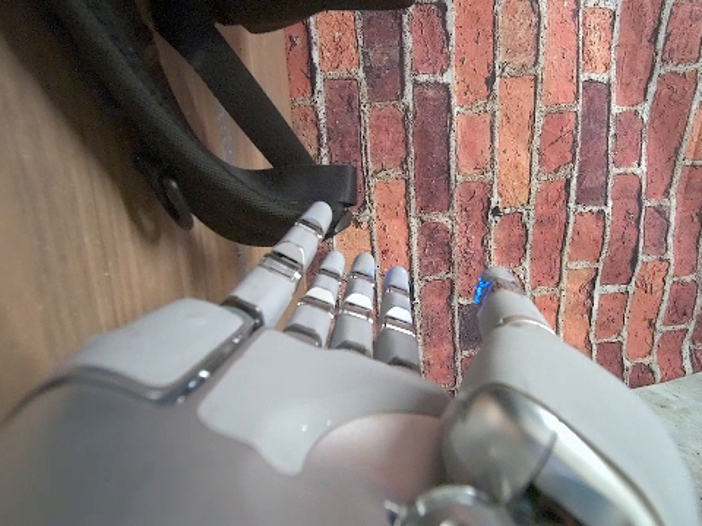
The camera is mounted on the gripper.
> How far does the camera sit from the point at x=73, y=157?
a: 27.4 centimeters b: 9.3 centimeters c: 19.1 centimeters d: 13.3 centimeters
d: 13.3 centimeters
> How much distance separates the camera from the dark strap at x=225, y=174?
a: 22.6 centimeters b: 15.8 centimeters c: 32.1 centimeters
b: 15.8 centimeters
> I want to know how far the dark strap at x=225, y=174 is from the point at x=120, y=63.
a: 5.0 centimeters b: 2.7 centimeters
a: 5.0 centimeters
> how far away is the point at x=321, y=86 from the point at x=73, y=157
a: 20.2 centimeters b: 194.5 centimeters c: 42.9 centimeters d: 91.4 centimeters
c: 42.9 centimeters
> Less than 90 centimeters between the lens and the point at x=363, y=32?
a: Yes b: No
a: Yes
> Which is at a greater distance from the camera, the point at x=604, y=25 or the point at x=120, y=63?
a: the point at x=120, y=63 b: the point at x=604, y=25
b: the point at x=604, y=25
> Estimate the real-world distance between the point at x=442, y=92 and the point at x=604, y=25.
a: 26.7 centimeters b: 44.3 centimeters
a: 26.7 centimeters
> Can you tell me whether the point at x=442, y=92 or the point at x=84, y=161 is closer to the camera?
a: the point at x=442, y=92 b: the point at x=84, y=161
b: the point at x=84, y=161
